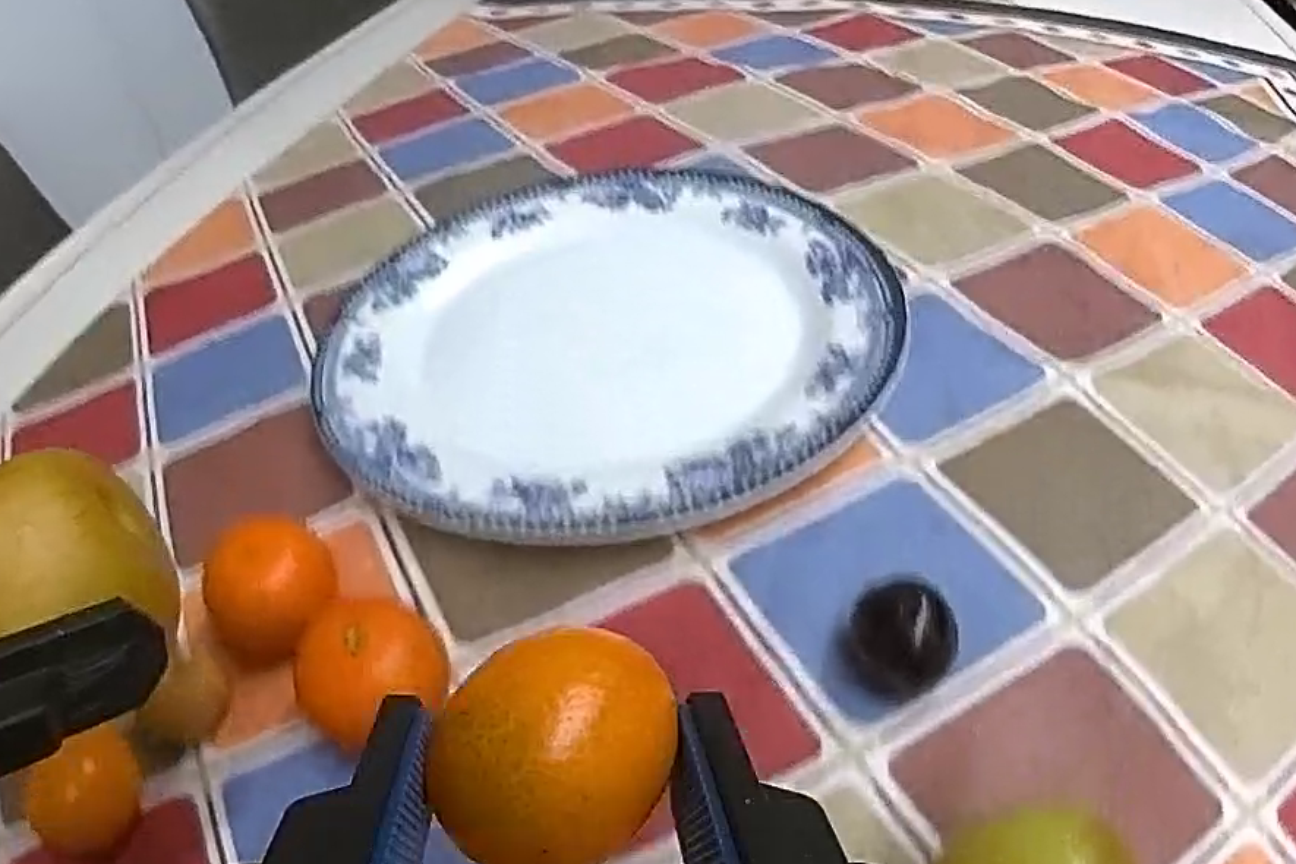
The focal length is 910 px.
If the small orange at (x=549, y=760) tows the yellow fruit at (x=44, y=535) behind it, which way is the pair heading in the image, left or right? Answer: right
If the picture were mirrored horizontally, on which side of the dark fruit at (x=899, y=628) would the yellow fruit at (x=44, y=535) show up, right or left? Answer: right
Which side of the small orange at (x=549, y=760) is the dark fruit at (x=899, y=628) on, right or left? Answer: right
